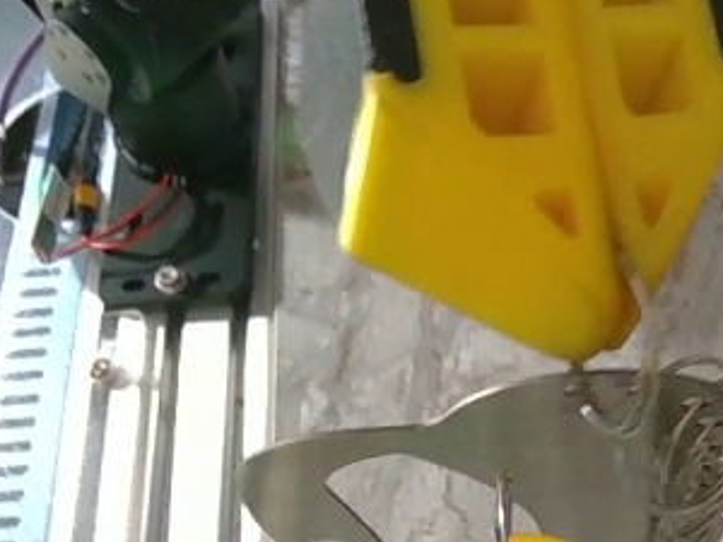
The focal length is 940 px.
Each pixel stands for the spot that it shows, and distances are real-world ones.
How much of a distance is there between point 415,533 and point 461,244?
0.298 meters

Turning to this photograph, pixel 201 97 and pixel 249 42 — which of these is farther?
pixel 249 42

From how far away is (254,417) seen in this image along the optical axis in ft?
1.386

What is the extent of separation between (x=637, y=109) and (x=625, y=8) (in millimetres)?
13

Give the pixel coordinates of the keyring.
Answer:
(700,463)

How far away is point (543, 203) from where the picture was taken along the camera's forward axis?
10.4 centimetres

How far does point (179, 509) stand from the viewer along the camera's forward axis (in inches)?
16.01

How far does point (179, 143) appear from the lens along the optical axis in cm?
45.5

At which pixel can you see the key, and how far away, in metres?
[403, 487], 0.396 metres

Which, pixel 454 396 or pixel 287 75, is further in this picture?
pixel 287 75

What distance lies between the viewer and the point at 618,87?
10.6 cm

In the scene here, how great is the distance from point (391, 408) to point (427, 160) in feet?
1.050

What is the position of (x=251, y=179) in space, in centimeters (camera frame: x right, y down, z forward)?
(-5.4, -4.6, 48.2)

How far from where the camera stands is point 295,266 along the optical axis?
459 mm

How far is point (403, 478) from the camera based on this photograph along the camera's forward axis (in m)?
0.398

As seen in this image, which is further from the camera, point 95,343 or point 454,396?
point 95,343

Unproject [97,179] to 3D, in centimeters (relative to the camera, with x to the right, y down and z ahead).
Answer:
(-13.4, -4.7, 50.3)

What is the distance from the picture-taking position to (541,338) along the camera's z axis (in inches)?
4.42
